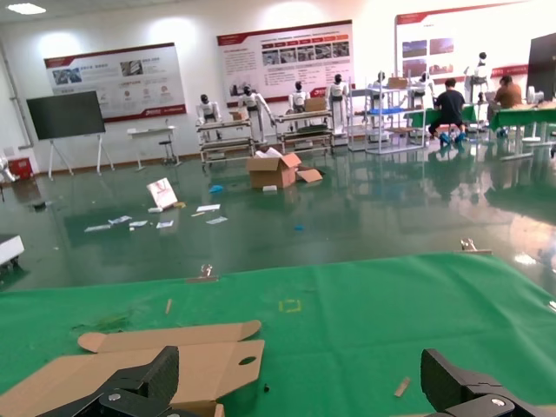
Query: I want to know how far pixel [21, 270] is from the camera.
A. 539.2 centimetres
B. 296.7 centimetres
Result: B. 296.7 centimetres
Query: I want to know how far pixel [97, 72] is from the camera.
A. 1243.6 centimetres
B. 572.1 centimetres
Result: B. 572.1 centimetres
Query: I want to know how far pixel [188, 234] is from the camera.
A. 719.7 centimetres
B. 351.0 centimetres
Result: B. 351.0 centimetres
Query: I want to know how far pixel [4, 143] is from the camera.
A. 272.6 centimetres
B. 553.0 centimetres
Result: B. 553.0 centimetres
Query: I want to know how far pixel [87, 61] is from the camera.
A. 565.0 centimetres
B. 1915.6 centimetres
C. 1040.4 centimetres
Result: A. 565.0 centimetres
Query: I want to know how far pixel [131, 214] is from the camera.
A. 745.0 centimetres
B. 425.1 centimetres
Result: B. 425.1 centimetres
